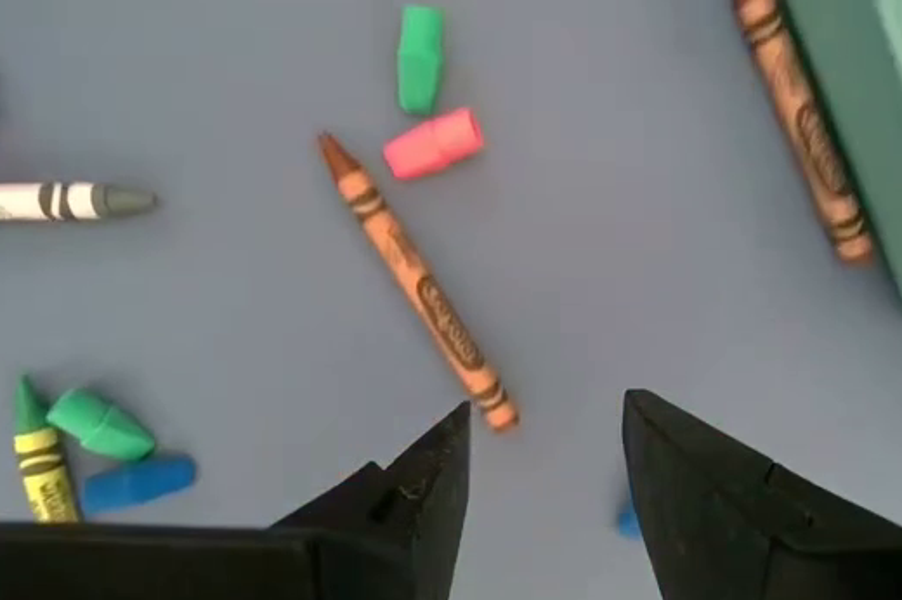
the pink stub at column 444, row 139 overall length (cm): 2.5
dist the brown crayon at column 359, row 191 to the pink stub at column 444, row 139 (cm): 2.5
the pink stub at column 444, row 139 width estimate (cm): 1.2
